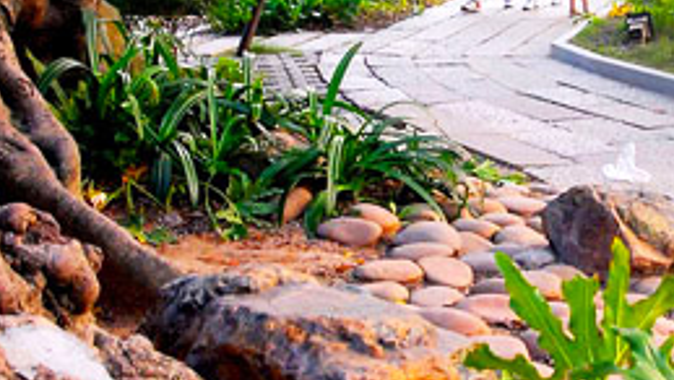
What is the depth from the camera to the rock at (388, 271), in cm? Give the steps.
Opposite edges: (353, 271), (423, 278)
Real size parallel to the image plane ~ 24.0 cm
Size in pixels = sqrt((423 - 353)**2 + (278 - 271)**2) = 70 px
Focal length ~ 1440 px
Distance from the camera = focal length * real size / size in pixels = 1440 * 24.0 / 70 = 493.7 cm
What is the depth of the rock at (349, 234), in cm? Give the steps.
Opposite edges: (317, 228), (382, 238)
Real size parallel to the image plane ~ 24.3 cm
Size in pixels = sqrt((382 - 317)**2 + (238 - 228)**2) = 66 px
Distance from the camera = focal length * real size / size in pixels = 1440 * 24.3 / 66 = 530.2 cm
